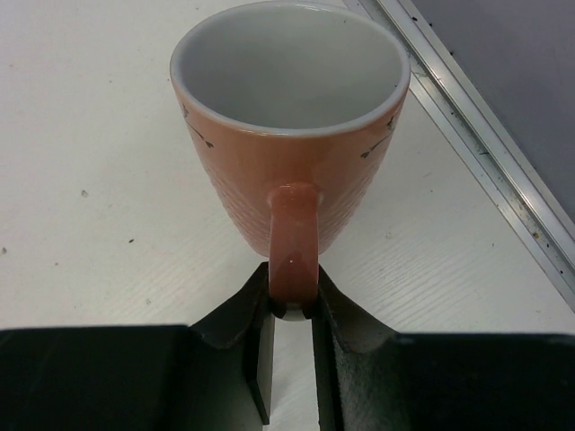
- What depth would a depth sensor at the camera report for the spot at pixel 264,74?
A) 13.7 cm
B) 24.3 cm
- A
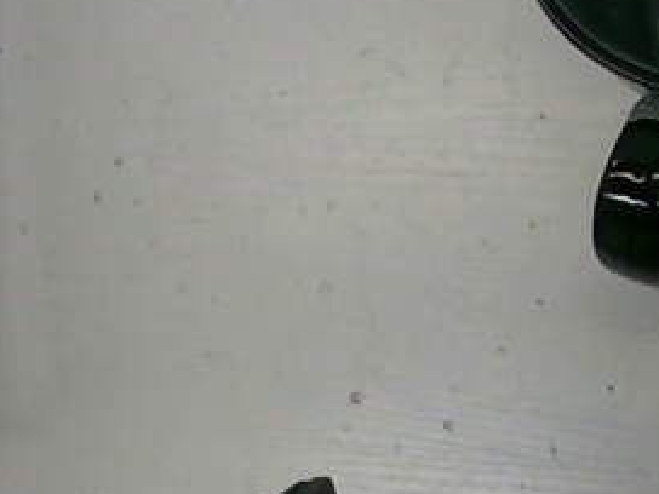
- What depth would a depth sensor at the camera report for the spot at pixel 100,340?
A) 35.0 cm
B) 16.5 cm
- A
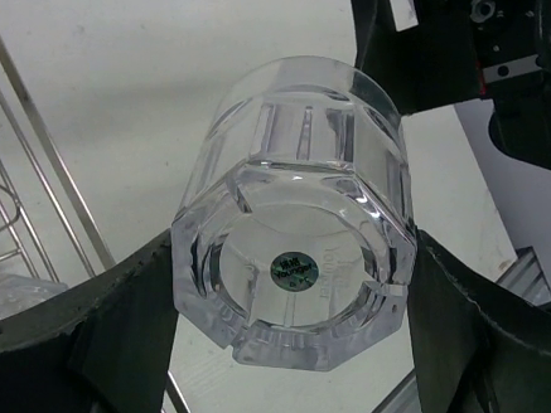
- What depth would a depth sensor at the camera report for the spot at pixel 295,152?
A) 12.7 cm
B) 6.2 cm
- A
